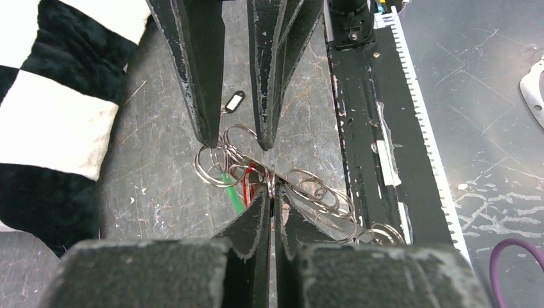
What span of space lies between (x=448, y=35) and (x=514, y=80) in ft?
0.399

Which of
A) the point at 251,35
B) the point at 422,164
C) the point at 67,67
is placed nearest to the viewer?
the point at 251,35

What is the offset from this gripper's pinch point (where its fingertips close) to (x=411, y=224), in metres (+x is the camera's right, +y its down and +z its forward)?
(0.175, 0.071, 0.205)

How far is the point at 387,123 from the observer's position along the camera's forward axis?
1.364ft

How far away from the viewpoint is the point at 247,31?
0.561 m

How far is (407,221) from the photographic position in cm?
35.6

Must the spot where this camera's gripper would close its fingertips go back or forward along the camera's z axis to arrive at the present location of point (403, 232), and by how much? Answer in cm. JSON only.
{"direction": "forward", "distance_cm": 20.4}

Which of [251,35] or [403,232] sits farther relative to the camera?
[403,232]

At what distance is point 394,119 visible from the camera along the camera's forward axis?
16.35 inches

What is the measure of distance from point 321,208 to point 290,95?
201mm

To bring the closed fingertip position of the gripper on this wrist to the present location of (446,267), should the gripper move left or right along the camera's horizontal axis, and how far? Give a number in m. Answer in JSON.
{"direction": "right", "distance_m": 0.022}

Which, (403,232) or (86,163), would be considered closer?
(403,232)

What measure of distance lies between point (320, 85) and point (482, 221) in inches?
11.84

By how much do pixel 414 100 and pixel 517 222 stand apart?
204 millimetres

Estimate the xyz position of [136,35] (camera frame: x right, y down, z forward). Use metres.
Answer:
(-0.273, -0.232, 0.535)

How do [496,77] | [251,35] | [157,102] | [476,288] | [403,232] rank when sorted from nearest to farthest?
1. [476,288]
2. [251,35]
3. [403,232]
4. [496,77]
5. [157,102]

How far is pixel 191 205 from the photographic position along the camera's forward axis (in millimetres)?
435

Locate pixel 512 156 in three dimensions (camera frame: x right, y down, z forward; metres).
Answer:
(0.310, 0.003, 0.360)

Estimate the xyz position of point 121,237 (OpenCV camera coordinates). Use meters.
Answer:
(-0.247, 0.132, 0.438)

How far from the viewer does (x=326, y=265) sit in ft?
0.106

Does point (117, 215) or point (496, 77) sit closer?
point (496, 77)

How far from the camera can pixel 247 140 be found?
18.07 inches

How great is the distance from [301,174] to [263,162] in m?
0.063

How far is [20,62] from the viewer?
0.416m

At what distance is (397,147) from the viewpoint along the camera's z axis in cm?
39.8

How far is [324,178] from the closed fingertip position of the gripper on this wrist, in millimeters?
267

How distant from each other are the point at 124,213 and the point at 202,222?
143 mm
